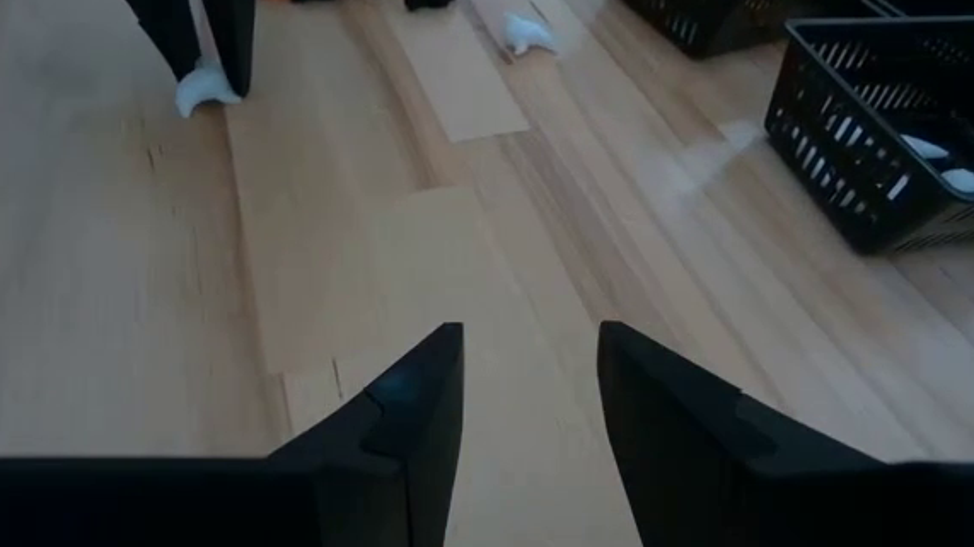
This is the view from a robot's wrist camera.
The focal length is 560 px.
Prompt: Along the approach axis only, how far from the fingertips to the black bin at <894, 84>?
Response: About 21.0 centimeters.

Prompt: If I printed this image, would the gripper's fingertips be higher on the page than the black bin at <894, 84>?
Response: No.

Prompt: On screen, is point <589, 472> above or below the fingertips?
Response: Below.

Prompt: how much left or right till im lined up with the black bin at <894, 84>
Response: Right by 21.2 centimeters.

